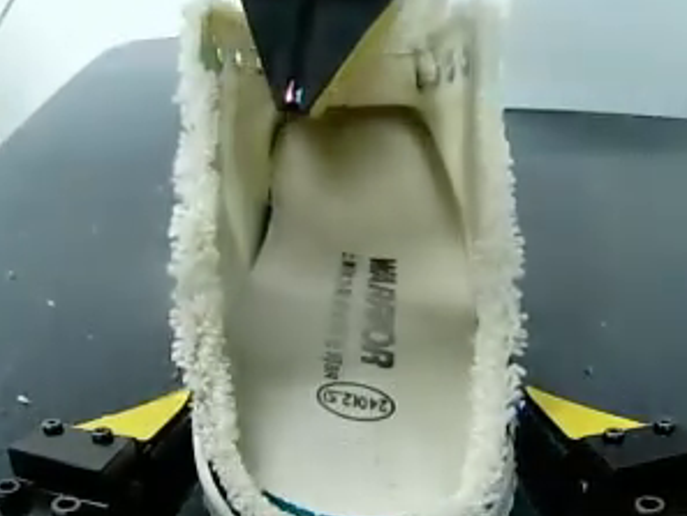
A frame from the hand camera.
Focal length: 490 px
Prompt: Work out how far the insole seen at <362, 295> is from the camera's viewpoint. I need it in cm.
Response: 13 centimetres

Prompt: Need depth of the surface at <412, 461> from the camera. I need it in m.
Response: 0.09 metres

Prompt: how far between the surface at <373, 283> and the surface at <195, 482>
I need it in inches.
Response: 3 inches

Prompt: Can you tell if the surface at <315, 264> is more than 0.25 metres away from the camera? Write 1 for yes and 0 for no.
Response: 0

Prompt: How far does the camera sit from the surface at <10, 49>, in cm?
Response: 124 centimetres

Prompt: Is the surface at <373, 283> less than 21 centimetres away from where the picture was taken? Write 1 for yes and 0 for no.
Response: 1

